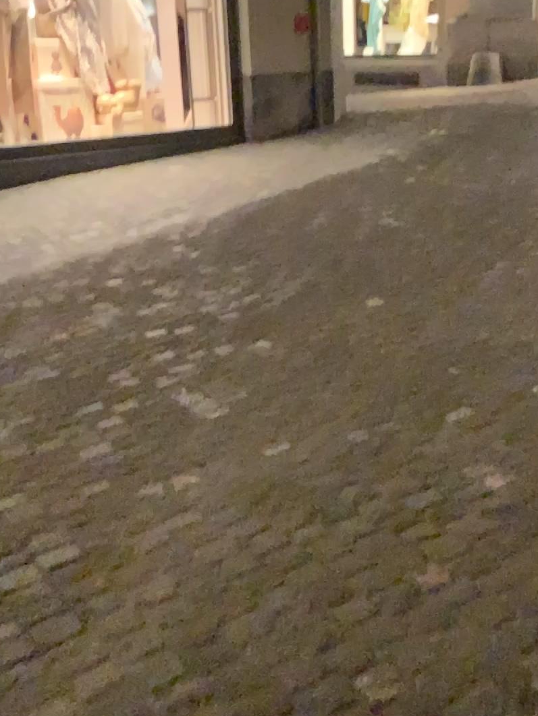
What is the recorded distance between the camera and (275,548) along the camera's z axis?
2.57 meters

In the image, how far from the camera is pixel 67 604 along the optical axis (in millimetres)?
2469

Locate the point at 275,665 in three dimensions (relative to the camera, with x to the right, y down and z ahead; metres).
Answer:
(0.01, 0.61, 2.11)

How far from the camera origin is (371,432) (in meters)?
3.13

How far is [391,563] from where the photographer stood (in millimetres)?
2413

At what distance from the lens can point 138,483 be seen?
3.06 m

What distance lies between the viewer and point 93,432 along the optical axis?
3.48 metres

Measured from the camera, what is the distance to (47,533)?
2.85 metres

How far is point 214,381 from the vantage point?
3.76 m

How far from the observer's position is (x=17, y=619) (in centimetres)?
244
